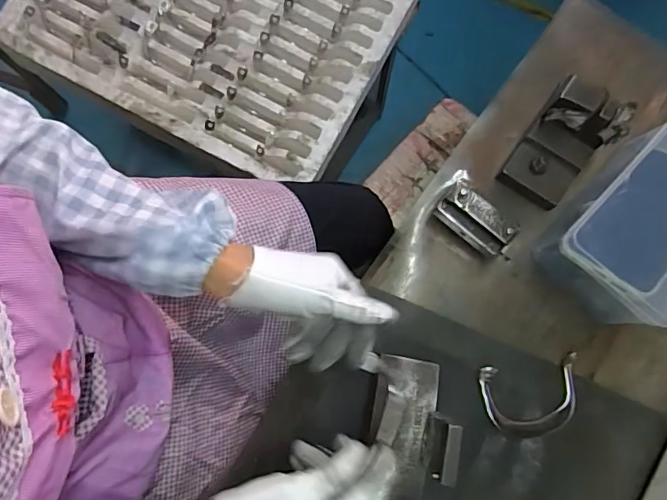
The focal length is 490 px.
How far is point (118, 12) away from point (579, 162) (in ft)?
2.314

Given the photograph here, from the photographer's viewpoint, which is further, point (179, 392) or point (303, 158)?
point (303, 158)

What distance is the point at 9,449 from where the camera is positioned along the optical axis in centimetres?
23.4

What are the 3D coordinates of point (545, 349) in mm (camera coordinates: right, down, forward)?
(206, 97, 482)

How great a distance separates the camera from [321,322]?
16.08 inches

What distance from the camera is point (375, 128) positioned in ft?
4.493

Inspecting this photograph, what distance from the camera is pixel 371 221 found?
67.7cm

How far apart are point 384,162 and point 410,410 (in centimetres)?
60.5

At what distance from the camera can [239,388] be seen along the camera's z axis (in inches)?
23.64

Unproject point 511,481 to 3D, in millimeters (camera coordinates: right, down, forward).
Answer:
(162, 212, 449)

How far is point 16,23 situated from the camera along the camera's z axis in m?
0.757

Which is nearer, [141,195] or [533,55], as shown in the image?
[141,195]

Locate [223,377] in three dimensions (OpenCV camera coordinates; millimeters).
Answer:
(-130, 152, 570)

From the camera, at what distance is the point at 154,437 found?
419mm

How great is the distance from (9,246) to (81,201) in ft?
0.253

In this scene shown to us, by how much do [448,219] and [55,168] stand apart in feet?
1.093

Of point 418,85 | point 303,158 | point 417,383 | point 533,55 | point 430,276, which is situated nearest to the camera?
point 417,383

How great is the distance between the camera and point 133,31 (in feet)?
2.466

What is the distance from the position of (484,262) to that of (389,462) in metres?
0.226

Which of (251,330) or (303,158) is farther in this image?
(303,158)

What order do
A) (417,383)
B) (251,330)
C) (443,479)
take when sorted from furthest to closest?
(251,330), (417,383), (443,479)

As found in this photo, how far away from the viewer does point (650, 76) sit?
540 mm

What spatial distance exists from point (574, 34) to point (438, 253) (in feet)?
0.958
